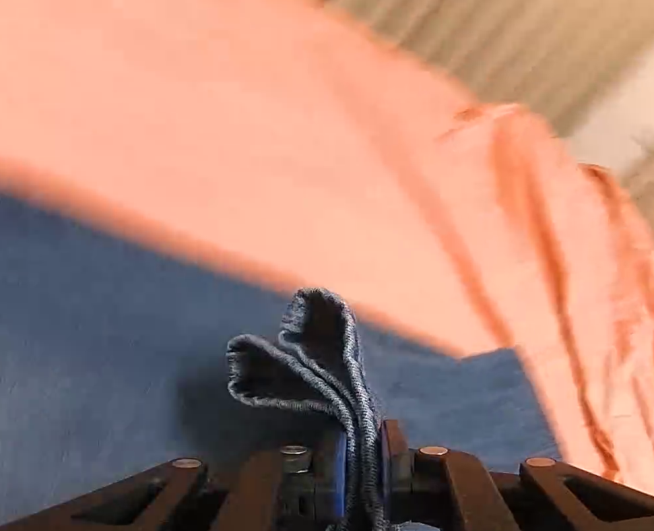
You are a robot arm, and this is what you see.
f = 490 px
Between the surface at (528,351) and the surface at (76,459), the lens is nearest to the surface at (76,459).
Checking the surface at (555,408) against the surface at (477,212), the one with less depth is the surface at (555,408).
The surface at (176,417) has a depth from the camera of 20.1cm.
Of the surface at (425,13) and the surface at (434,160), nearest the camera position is the surface at (434,160).
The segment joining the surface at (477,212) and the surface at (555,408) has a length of 26.6cm.
